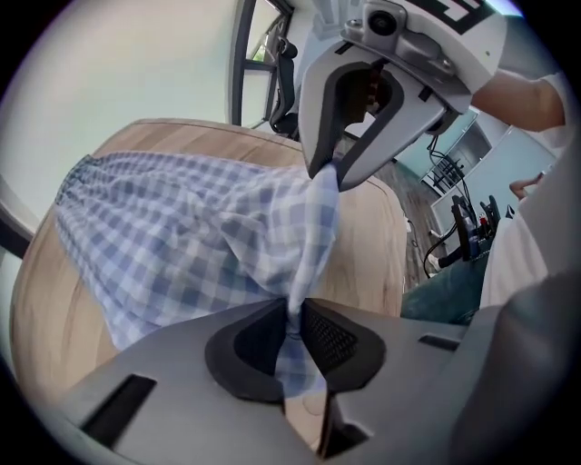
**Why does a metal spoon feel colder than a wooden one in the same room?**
Metal conducts heat away from your hand faster than wood does.

**What's the z-distance of the fabric at (292, 318) from the camera (millimeters)?**
Approximately 102 millimetres.

**Depth order question: does point (288, 140) come after point (289, 114) going away from the camera?**
No.

**Point (231, 129) and point (258, 356): which of them is farther from the lens?**
Point (231, 129).

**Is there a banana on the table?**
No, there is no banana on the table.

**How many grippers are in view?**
There are two grippers in view.

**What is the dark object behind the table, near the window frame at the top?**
It looks like an office chair.

